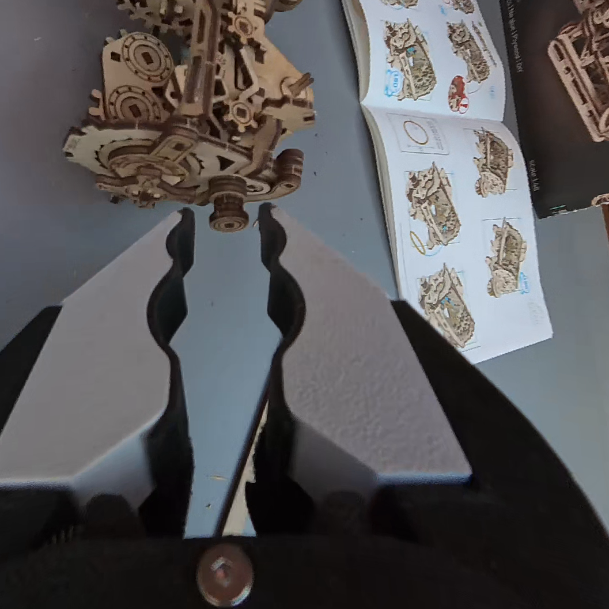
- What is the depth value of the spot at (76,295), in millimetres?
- 91mm from the camera.
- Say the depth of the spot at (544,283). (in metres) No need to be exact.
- Estimated at 0.35m.
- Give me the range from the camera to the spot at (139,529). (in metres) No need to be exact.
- Looks like 0.06m.
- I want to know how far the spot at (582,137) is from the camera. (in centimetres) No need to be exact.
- I'd say 33cm.
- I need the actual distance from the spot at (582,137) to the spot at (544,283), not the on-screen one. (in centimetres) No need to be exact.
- Approximately 10cm.
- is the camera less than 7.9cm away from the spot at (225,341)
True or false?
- false
